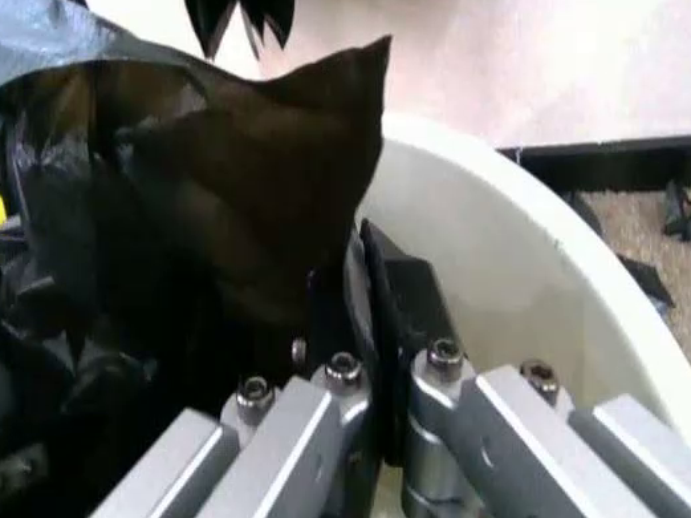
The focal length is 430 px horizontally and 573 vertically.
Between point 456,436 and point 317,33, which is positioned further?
point 317,33

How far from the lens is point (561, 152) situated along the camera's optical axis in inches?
18.52

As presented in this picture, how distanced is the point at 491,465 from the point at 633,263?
45.2cm

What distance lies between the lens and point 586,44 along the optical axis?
1.300 ft

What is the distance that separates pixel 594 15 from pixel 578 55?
0.096ft

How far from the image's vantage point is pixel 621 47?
0.394m

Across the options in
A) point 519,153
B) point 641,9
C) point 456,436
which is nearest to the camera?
point 456,436

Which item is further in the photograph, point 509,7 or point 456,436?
point 509,7

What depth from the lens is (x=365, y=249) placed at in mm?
125

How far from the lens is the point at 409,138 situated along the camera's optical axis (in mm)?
185

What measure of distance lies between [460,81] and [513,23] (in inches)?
2.40

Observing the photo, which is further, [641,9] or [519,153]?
[519,153]

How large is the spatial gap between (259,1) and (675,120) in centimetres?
40.5

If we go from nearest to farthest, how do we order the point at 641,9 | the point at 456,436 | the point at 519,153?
the point at 456,436
the point at 641,9
the point at 519,153

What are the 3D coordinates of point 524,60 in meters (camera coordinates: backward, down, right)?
(-0.412, -0.140, 0.167)

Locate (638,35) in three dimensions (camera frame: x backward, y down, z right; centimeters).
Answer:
(-38.7, -14.6, 25.5)

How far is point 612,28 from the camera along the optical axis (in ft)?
1.264

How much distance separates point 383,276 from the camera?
0.359 feet

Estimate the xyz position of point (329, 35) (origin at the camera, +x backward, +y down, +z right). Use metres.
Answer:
(-0.420, -0.165, -0.016)

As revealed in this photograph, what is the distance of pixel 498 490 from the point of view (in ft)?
0.241

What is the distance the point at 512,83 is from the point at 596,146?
11.3 centimetres

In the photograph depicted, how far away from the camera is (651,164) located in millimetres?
467

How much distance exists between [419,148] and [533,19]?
0.276 m
